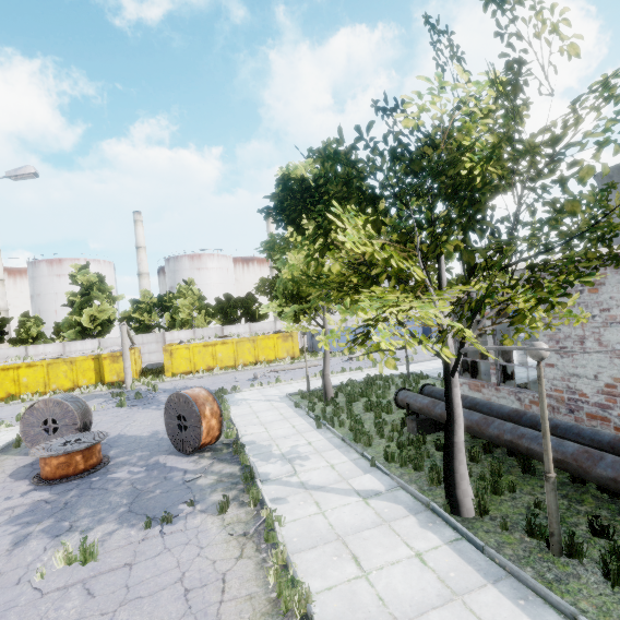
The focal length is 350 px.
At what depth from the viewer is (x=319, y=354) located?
33.3m

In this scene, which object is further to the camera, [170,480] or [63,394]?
[63,394]

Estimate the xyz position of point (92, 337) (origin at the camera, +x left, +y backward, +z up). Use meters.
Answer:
(23.70, -38.62, -3.07)

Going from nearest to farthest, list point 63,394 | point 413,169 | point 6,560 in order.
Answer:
point 413,169 → point 6,560 → point 63,394

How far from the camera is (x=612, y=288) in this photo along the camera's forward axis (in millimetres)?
8415

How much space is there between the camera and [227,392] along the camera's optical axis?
20364mm

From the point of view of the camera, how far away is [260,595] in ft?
17.8

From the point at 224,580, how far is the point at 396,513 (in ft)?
11.5

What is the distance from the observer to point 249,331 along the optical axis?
38797 mm

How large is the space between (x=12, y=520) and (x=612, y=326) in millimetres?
15425

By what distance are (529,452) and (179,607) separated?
277 inches

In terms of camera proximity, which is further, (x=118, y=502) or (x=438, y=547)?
(x=118, y=502)

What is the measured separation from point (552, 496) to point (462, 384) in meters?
8.41

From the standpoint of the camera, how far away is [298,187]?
4933mm

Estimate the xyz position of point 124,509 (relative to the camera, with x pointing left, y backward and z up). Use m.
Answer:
(4.47, -8.51, -4.83)

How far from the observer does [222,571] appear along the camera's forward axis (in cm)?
603

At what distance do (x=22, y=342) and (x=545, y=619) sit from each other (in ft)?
168

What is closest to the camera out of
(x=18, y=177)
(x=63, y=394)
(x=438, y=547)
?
(x=438, y=547)

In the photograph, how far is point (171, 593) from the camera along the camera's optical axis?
5662 millimetres

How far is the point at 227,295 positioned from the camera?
1697 inches

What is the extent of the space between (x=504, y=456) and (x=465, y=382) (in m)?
4.56

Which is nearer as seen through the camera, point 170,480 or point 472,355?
point 170,480

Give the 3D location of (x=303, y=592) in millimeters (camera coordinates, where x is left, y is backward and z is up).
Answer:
(84, -5179, -4220)
